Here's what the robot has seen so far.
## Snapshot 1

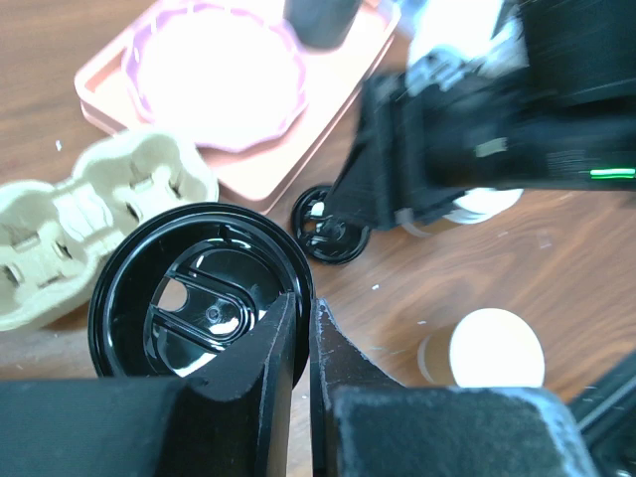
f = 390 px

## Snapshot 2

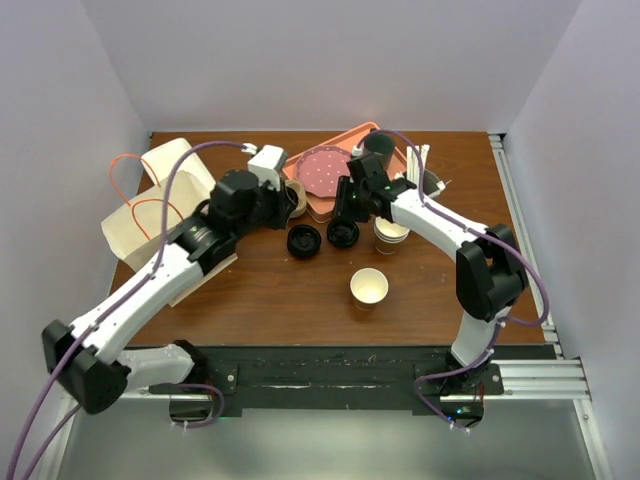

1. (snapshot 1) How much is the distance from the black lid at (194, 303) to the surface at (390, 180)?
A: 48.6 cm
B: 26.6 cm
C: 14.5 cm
C
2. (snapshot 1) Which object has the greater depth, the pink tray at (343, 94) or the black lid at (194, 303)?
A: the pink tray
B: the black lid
A
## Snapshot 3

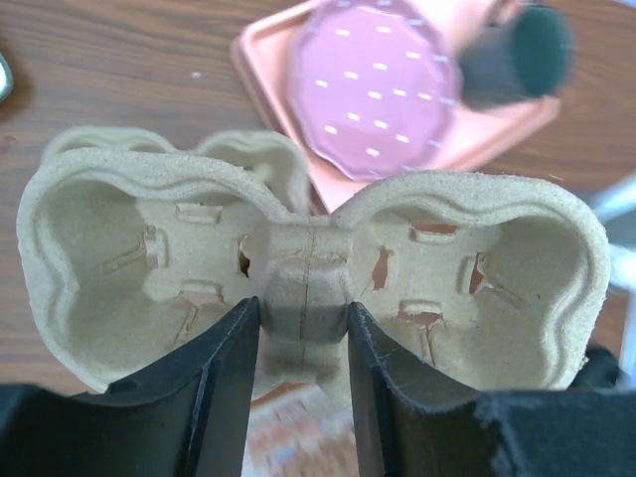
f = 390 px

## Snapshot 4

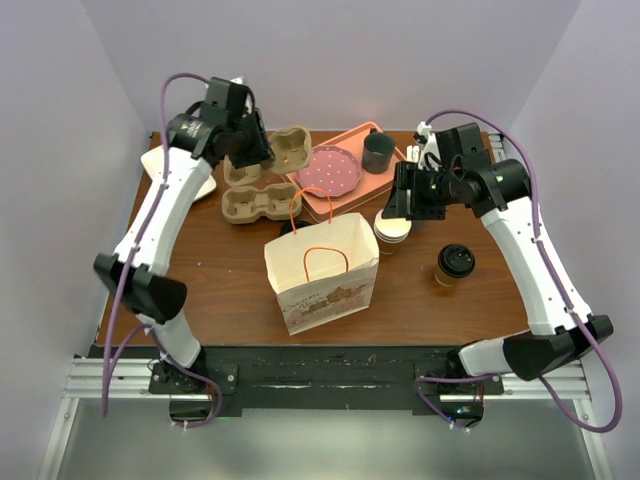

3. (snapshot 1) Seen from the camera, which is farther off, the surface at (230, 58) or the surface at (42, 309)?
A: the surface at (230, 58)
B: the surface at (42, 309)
A
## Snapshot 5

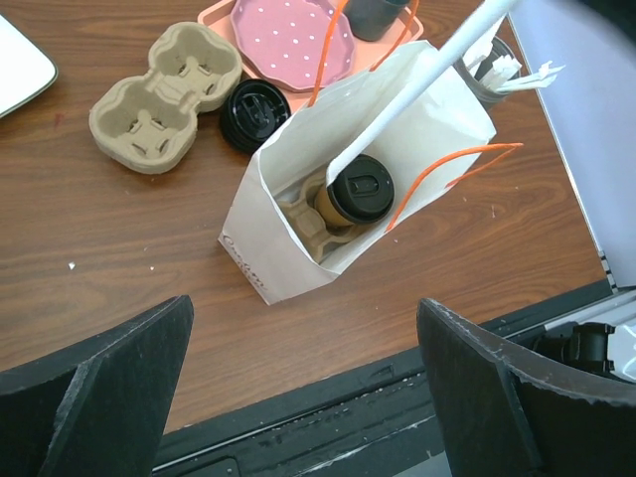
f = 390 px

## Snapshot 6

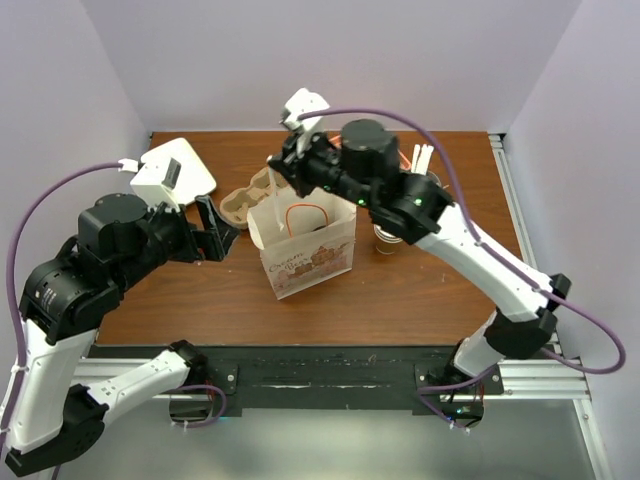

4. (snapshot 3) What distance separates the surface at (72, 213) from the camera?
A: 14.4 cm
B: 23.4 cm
A
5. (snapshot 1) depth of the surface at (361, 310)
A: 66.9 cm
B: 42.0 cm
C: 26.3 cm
B
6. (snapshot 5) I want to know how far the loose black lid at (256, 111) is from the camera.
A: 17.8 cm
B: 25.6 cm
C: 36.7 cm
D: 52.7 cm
D
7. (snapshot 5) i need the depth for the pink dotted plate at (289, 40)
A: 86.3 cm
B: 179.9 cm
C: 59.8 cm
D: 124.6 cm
C
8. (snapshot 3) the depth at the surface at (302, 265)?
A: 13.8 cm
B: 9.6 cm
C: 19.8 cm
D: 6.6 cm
A
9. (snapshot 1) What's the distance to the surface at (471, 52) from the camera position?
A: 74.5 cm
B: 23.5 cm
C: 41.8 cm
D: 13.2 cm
B
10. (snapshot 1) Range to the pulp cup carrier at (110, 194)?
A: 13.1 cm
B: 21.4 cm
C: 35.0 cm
C
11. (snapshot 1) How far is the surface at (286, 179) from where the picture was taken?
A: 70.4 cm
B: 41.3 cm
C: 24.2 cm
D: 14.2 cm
B
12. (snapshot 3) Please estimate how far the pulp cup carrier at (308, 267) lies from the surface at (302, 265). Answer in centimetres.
0.2 cm.
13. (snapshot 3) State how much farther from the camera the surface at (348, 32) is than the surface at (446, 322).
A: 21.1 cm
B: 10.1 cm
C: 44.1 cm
A
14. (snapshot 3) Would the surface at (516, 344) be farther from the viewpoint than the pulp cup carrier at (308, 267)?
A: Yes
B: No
A
